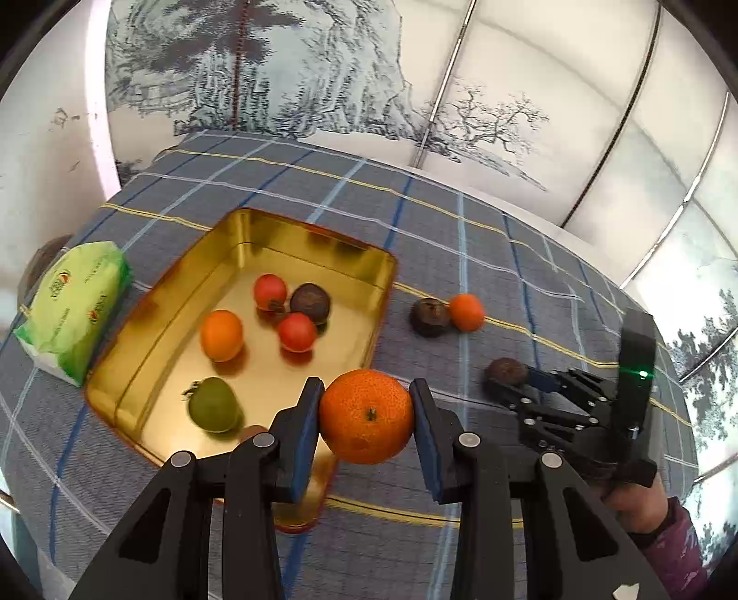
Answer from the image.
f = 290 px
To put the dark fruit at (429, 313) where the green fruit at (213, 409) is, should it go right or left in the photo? left
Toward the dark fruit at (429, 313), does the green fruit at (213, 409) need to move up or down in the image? up
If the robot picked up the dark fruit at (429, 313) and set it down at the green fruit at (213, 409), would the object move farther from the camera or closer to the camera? closer
